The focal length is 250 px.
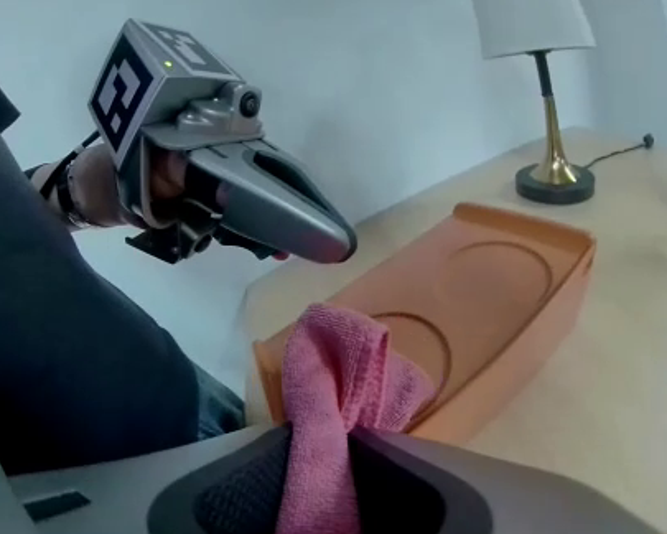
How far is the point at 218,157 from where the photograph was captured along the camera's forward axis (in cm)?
12.9

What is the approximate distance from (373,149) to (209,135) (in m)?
0.383

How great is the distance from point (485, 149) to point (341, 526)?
67.3 cm

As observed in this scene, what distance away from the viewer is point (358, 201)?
0.490 metres

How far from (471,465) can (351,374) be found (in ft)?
0.190

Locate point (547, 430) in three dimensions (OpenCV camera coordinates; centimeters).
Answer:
(14.7, 10.4, 11.4)

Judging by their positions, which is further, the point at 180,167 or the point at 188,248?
the point at 188,248

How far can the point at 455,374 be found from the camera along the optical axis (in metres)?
0.113

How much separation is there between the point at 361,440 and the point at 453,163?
22.59 inches

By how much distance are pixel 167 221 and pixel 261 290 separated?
320 millimetres

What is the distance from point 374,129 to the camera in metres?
0.443

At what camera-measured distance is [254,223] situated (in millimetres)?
133

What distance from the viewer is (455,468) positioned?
0.055 metres

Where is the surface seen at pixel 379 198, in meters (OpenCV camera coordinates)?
(0.092, -0.139, 0.497)

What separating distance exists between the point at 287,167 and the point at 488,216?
177mm

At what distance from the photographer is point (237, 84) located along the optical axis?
14.2cm

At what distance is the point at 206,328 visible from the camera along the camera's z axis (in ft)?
1.658

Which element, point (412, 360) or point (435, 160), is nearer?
point (412, 360)

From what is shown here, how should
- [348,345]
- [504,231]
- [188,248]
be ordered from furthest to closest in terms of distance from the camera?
1. [504,231]
2. [188,248]
3. [348,345]

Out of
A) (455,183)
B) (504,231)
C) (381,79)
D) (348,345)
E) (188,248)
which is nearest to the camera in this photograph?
(348,345)

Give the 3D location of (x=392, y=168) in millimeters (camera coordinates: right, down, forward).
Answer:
(116, -196, 481)

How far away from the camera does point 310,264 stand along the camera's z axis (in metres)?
0.445

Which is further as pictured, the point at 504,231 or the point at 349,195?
the point at 349,195
